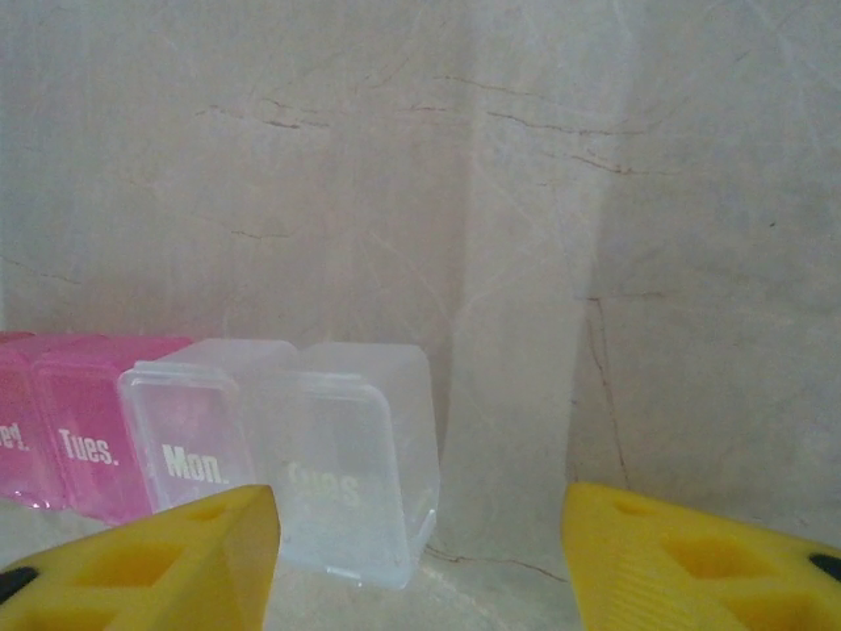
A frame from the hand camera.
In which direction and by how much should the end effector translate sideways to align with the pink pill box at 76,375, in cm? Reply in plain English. Centering the tool tip on the pink pill box at 76,375 calls for a sideways translation of 7.1 centimeters to the left.
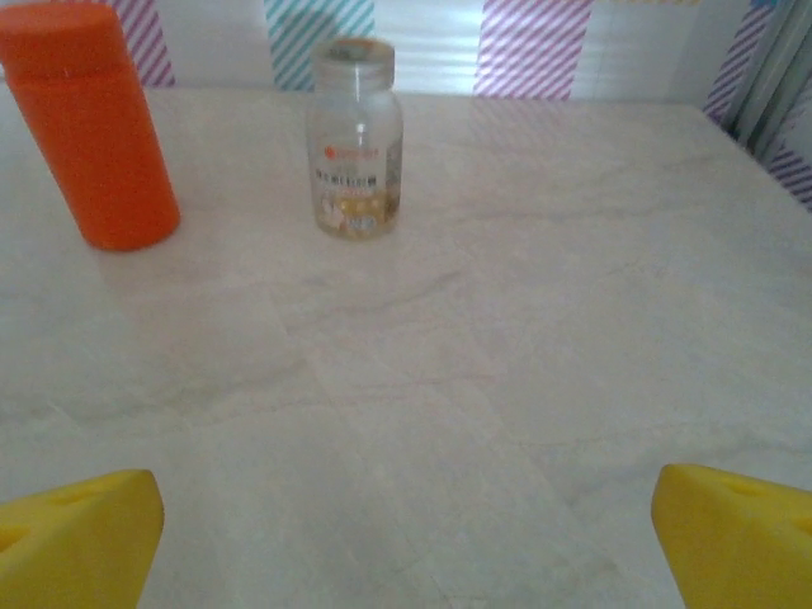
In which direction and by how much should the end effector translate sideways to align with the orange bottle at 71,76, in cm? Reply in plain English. Centering the tool tip on the orange bottle at 71,76 calls for a sideways translation of 14.0 centimeters to the left.
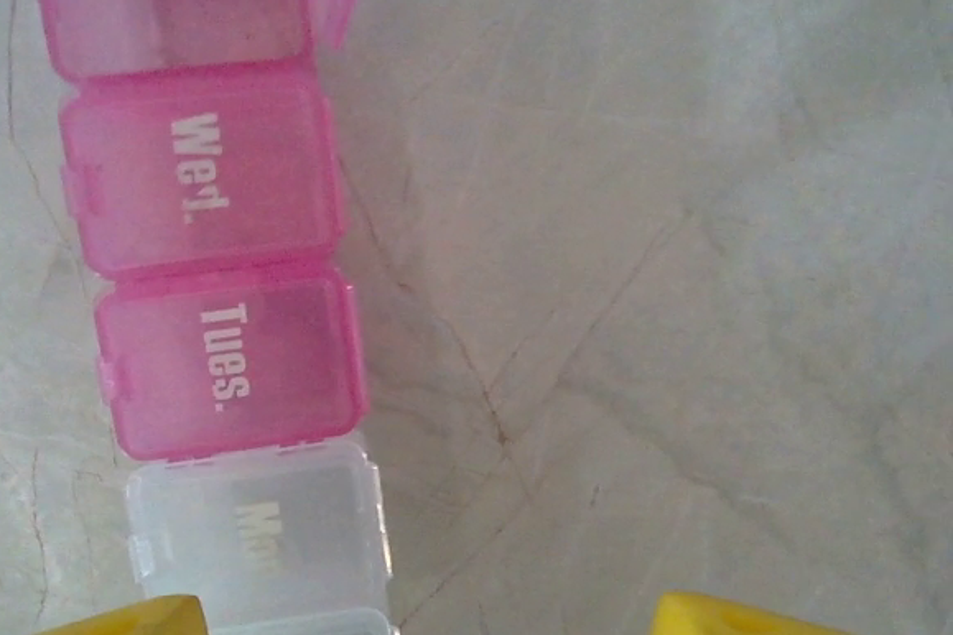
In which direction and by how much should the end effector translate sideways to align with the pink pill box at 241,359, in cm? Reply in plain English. Centering the tool tip on the pink pill box at 241,359 calls for a sideways translation of 2.9 centimeters to the left.
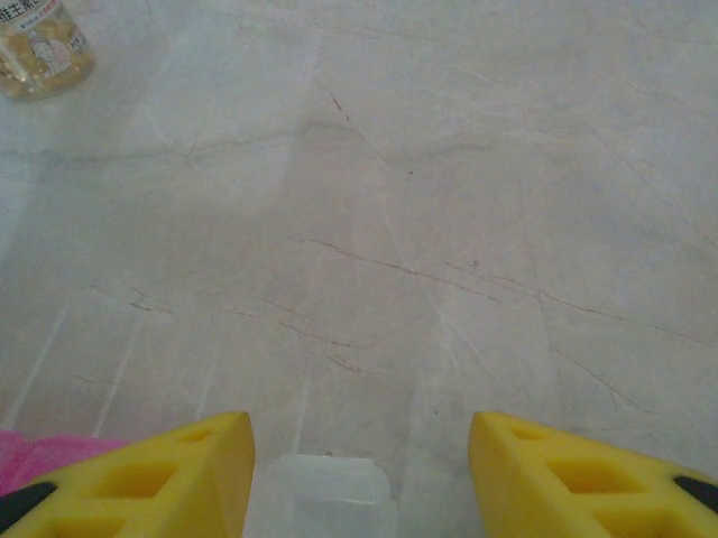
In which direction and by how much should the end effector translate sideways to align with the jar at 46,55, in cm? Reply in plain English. Centering the tool tip on the jar at 46,55 calls for a sideways translation of 14.9 centimeters to the left.
